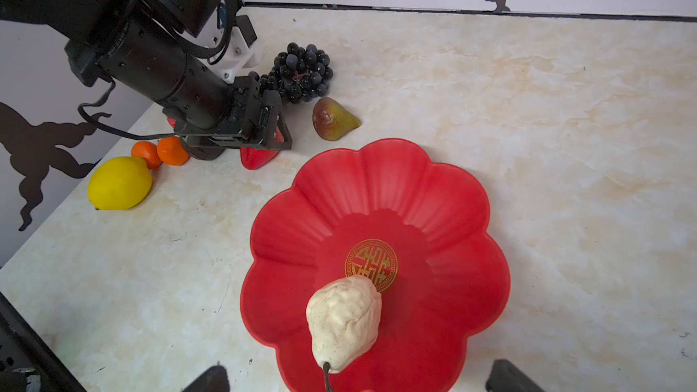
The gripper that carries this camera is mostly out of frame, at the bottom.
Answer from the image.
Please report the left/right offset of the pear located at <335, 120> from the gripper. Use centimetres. 3.6 cm left to line up with the pear located at <335, 120>.
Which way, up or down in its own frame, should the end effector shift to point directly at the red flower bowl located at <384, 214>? To aim directly at the red flower bowl located at <384, 214>, the end effector must shift, in its own frame, down.
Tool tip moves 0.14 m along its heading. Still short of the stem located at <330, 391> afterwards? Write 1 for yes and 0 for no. 0
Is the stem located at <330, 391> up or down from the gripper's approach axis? In the gripper frame, pointing straight at the stem located at <330, 391> requires the gripper to move down.
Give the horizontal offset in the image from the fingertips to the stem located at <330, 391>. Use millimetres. It comes to 22 mm left.
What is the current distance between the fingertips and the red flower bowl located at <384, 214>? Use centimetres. Something like 24.4 cm.
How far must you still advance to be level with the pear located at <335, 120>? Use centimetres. The pear located at <335, 120>: 32.6 cm.
